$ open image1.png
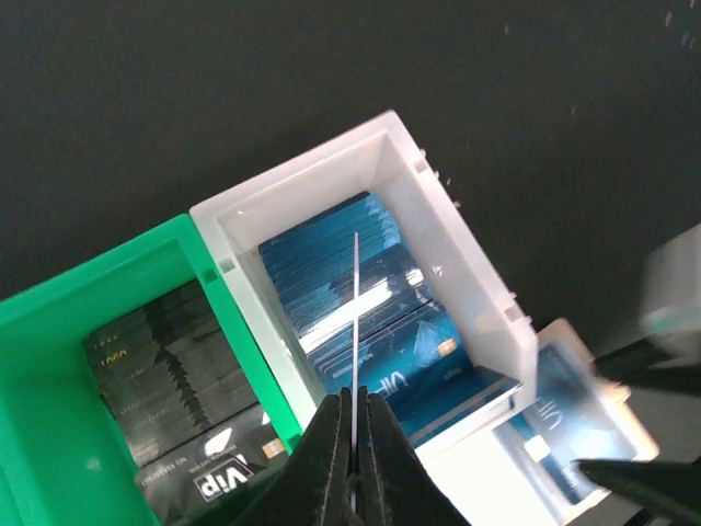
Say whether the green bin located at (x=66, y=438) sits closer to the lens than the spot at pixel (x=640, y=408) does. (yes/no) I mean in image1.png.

yes

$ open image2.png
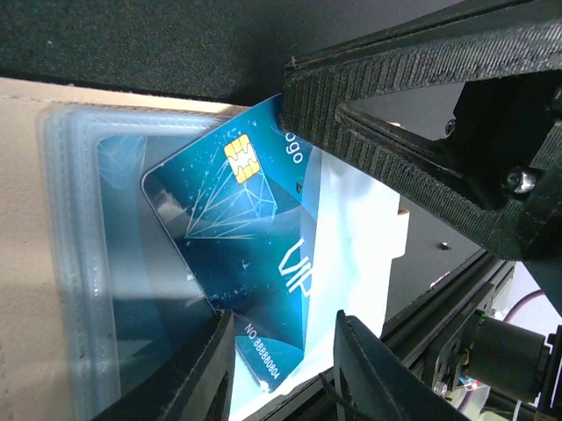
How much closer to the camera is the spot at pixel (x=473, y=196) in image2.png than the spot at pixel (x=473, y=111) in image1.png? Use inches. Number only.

8.9

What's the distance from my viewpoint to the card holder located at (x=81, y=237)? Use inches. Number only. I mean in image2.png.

2.7

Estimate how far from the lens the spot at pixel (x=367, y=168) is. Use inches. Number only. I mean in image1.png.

10.1

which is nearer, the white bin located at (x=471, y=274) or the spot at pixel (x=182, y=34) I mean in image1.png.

white bin located at (x=471, y=274)

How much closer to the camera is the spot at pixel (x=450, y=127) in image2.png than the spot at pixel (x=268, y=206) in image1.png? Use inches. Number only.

4.6

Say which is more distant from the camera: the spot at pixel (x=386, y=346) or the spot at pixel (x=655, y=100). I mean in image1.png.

spot at pixel (x=655, y=100)

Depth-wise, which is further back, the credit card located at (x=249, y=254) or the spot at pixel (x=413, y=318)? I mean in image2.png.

spot at pixel (x=413, y=318)

